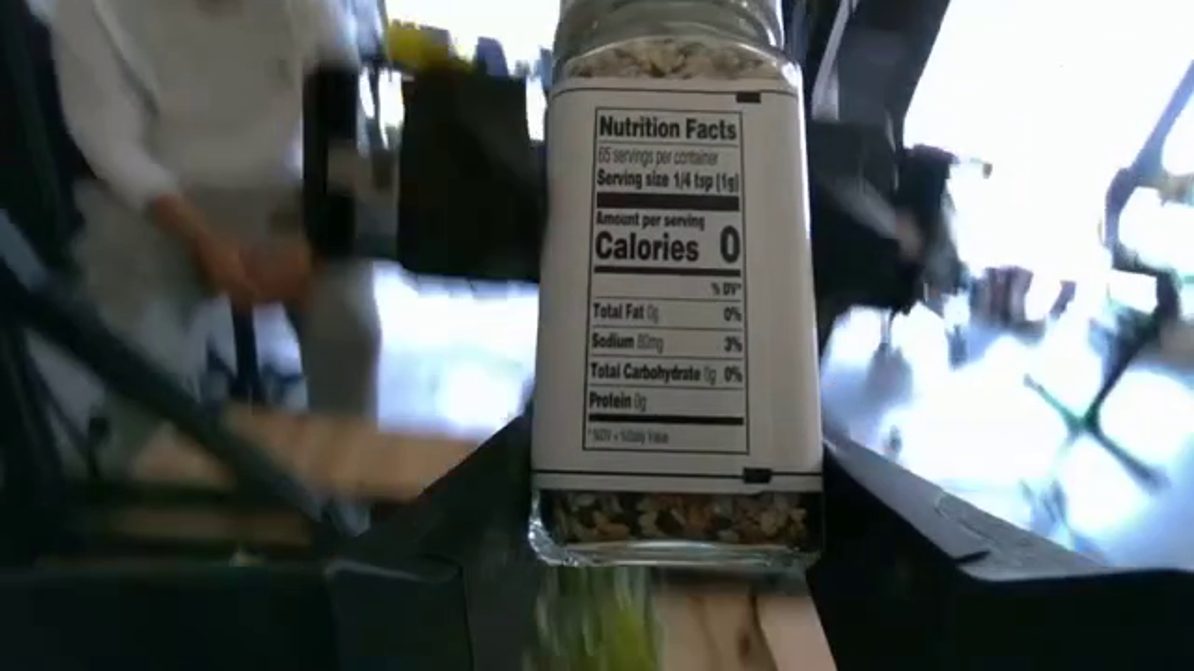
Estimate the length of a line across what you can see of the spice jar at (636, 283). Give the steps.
Physical span: about 4.0 cm
Endpoints: (541, 283), (810, 283)
Span in the image = 810 - 541 = 269 px
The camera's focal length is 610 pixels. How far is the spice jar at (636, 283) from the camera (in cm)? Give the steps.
Distance = focal length * physical span / span in the image = 610 * 4.0 / 269 = 9.1 cm
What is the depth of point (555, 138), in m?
0.095
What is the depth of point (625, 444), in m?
0.083
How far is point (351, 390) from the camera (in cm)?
119.5
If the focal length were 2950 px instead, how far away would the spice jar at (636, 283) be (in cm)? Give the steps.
Distance = focal length * physical span / span in the image = 2950 * 4.0 / 269 = 43.9 cm
